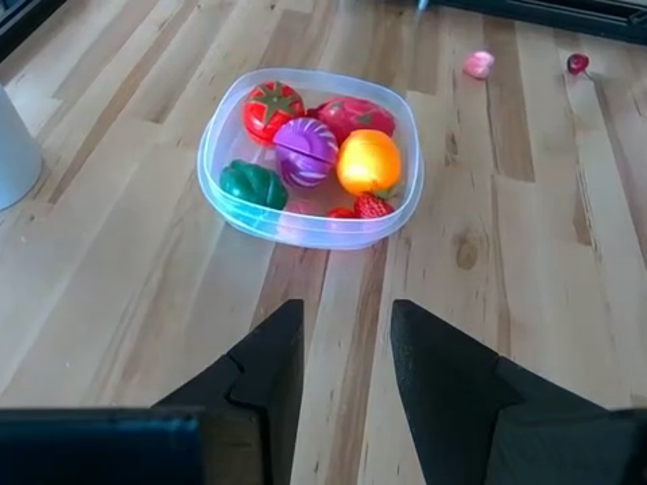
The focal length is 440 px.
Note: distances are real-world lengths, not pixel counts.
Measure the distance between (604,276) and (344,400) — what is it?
9.26 inches

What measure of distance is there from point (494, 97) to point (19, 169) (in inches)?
17.74

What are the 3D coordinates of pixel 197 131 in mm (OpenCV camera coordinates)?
(-114, -100, 391)

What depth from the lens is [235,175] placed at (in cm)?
31.6

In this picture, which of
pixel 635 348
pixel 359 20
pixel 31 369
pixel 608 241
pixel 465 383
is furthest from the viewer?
pixel 359 20

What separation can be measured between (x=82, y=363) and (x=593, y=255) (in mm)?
390

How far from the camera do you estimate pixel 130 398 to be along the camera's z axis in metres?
0.26

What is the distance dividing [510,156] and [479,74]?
0.404 ft

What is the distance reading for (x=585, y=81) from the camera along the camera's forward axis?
51.6 centimetres

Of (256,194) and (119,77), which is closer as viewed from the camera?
(256,194)

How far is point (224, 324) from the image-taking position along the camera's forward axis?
0.960 feet

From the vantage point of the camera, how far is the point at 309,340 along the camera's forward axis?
0.29 m

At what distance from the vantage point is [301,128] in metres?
0.34

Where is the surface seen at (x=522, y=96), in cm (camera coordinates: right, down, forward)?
(21.8, -16.1, 48.2)

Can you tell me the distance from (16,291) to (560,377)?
0.37 meters

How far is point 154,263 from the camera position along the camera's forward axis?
0.31 m

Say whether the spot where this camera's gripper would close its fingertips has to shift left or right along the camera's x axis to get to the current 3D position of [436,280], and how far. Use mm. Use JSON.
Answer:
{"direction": "right", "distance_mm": 77}

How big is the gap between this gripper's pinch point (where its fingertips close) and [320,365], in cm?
18.6

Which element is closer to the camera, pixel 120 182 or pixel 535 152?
pixel 120 182

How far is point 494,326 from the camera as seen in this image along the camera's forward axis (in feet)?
1.03

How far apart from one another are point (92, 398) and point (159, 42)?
0.37 m

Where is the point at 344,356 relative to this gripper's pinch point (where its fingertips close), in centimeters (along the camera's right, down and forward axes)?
(0.5, 5.6, 18.0)

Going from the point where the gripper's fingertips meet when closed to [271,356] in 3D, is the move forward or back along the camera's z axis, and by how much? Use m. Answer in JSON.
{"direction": "back", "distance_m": 0.036}

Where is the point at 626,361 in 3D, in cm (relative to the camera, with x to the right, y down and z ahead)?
(21.4, 8.4, 30.8)

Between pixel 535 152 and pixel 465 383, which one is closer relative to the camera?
pixel 465 383

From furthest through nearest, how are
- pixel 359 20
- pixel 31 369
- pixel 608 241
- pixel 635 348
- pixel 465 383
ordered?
1. pixel 359 20
2. pixel 608 241
3. pixel 635 348
4. pixel 31 369
5. pixel 465 383

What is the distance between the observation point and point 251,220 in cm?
31.0
